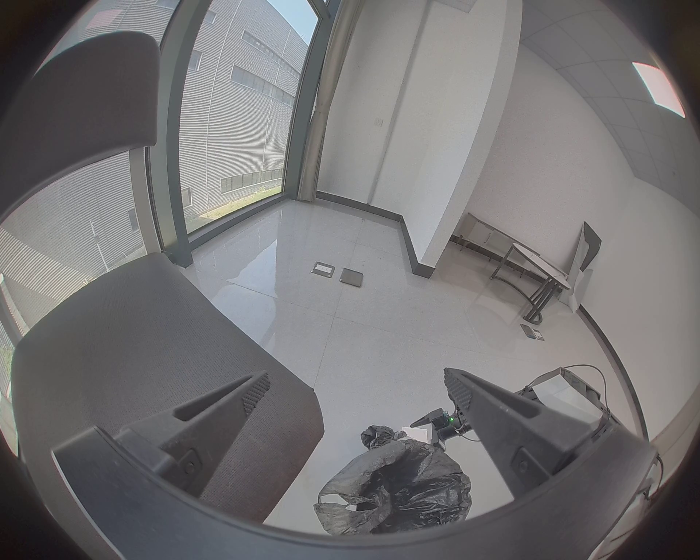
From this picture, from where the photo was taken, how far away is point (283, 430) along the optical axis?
0.374 ft

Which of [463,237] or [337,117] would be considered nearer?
[337,117]

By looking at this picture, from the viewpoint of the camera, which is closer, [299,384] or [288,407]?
[288,407]

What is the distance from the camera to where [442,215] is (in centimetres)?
106.3

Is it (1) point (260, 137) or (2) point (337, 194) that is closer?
(1) point (260, 137)

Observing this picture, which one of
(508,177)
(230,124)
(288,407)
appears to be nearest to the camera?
(288,407)

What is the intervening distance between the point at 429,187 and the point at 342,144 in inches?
45.65

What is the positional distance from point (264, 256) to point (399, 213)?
178.8cm

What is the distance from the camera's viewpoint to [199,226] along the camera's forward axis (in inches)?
37.38

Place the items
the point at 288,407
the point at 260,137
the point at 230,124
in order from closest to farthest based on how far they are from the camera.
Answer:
the point at 288,407 < the point at 230,124 < the point at 260,137

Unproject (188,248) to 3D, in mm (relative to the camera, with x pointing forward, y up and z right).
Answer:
(751, 161, -804)

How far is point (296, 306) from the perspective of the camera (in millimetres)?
800

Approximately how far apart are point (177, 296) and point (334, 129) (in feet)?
7.719

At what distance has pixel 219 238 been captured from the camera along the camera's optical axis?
1034 mm

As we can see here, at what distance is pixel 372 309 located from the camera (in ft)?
2.966

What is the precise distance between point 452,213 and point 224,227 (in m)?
1.464

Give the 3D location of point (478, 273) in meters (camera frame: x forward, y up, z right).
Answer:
(1.673, 0.072, 1.287)

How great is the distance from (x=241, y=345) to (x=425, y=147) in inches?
94.54

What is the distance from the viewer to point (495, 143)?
4.938ft

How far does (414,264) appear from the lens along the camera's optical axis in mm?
1326

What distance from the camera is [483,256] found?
7.280 ft

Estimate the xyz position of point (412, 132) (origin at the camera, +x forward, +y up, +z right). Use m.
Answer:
(1.674, 1.631, 0.688)

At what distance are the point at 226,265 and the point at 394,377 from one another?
0.942m
